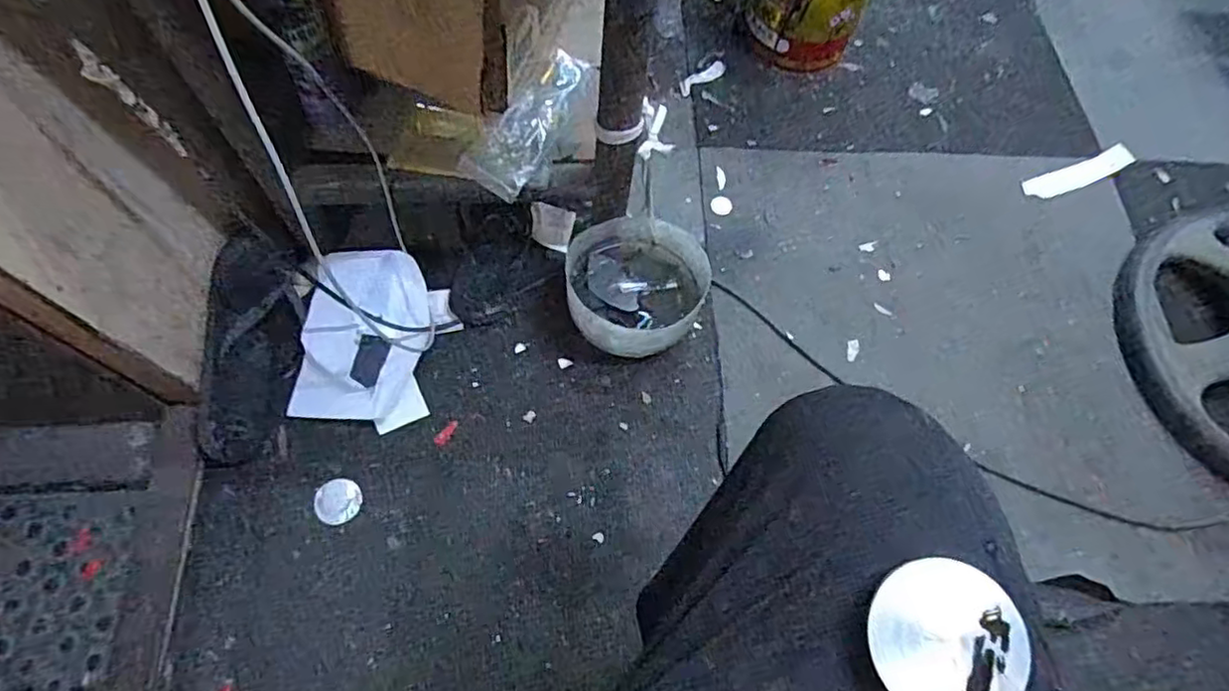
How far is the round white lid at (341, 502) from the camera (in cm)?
70.5
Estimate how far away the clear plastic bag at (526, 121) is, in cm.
72.8
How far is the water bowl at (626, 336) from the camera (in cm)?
78.3
